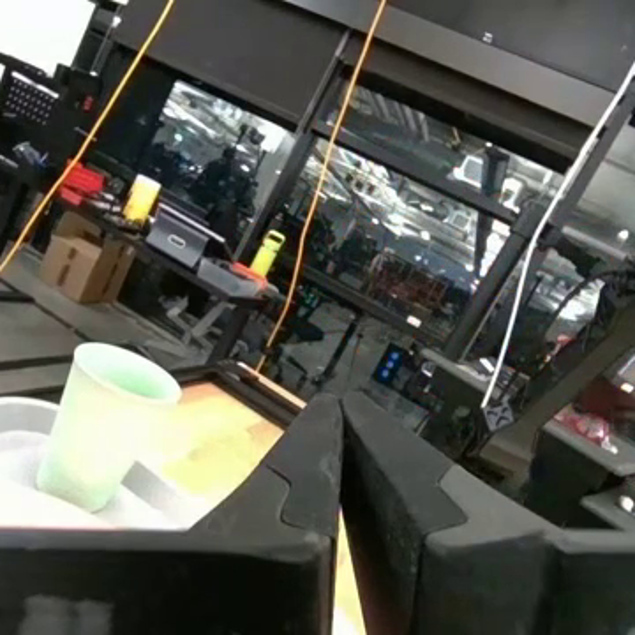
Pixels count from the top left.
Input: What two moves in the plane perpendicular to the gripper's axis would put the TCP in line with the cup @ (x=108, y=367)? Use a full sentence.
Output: The alignment correction needed for the cup @ (x=108, y=367) in the tool frame is 138 mm to the left and 120 mm down.
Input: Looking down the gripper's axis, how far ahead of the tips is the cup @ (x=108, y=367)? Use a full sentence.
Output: For the fingertips to be even with the cup @ (x=108, y=367), the arm must advance 288 mm.
